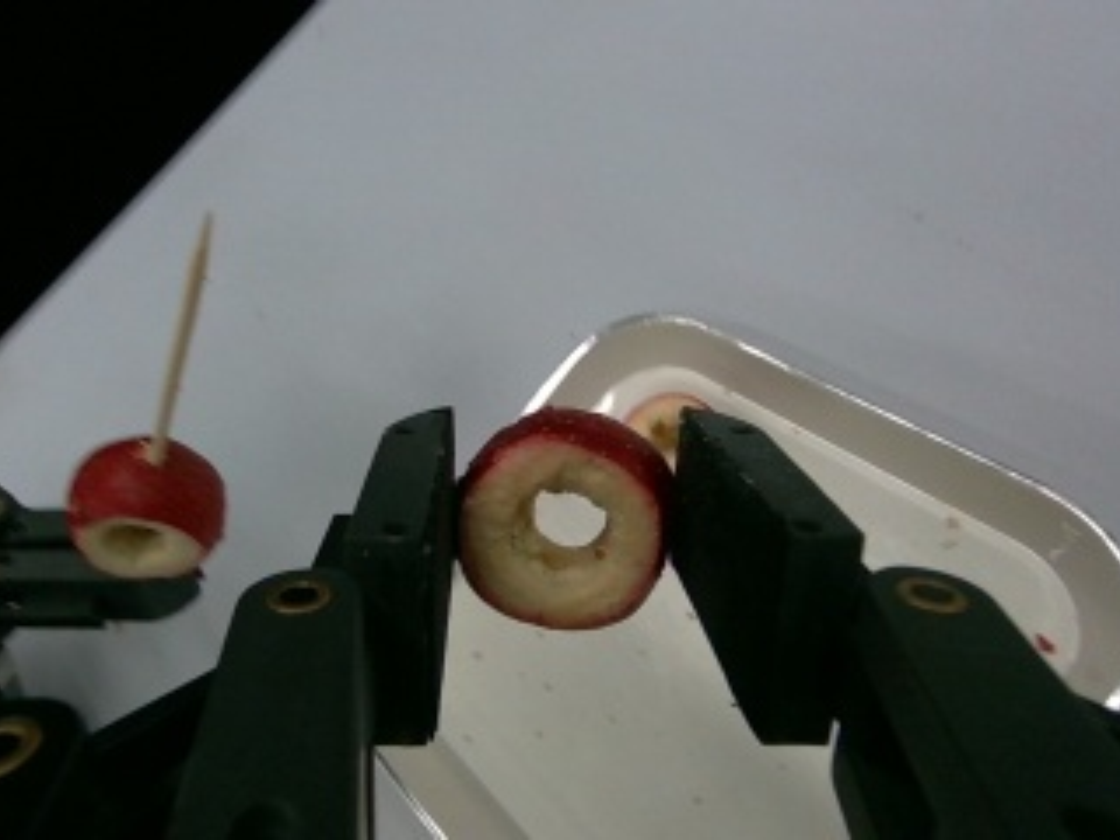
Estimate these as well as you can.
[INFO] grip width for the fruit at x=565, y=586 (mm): 22
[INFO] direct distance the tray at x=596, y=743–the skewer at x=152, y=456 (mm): 128
